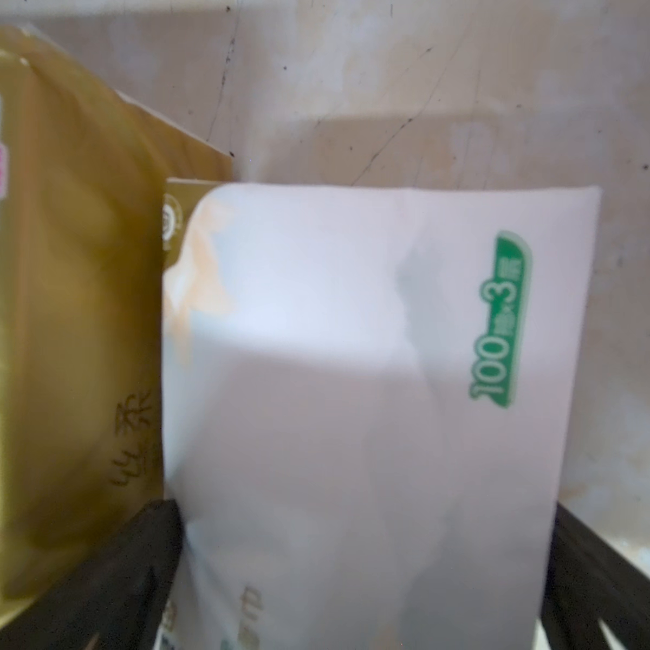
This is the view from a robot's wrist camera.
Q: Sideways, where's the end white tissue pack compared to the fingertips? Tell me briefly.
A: For the end white tissue pack: 0.2 inches to the right.
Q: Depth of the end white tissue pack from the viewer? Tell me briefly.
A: Roughly 2.8 inches.
